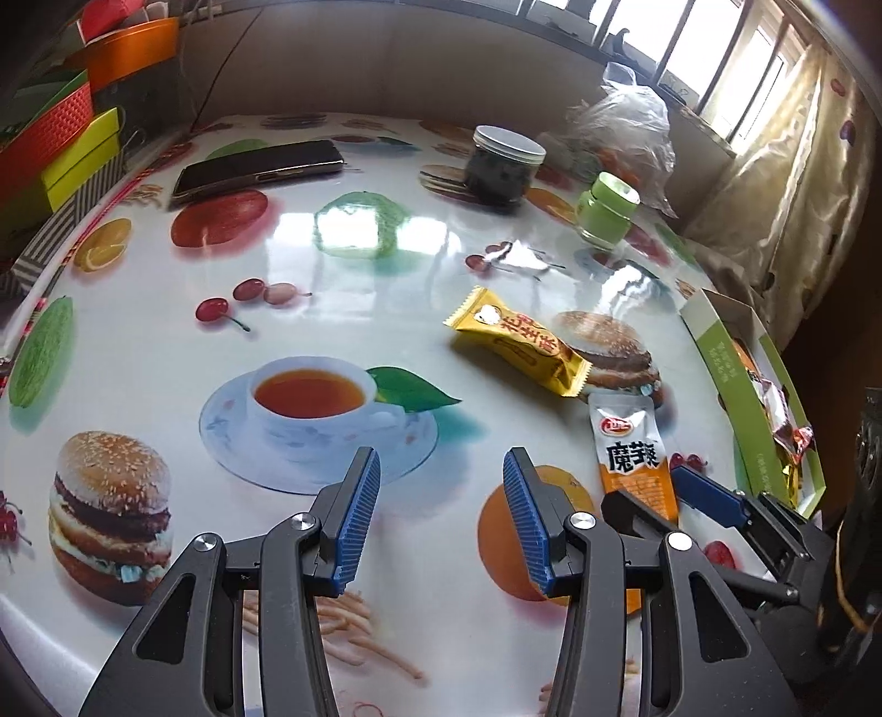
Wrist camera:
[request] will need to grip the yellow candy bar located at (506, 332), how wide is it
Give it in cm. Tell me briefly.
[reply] It measures about 2.6 cm.
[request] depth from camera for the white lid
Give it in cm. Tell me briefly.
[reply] Around 24.8 cm.
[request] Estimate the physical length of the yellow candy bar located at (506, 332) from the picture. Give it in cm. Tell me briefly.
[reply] Around 8.1 cm, longest side.
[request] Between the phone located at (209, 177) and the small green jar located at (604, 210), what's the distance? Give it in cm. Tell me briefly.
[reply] roughly 36.5 cm
